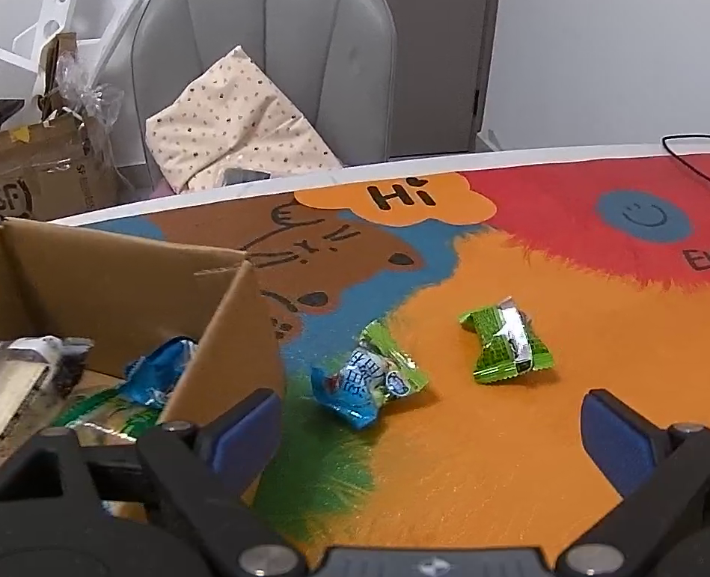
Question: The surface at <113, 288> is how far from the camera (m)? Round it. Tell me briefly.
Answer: Maybe 0.26 meters.

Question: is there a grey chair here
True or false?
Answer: true

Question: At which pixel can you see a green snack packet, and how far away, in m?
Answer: <506, 345>, 0.30 meters

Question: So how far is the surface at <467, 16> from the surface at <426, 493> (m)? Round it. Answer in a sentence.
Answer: The distance is about 1.95 meters.

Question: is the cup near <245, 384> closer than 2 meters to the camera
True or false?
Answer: I can't find the cup in this picture.

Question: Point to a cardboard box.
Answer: <87, 274>

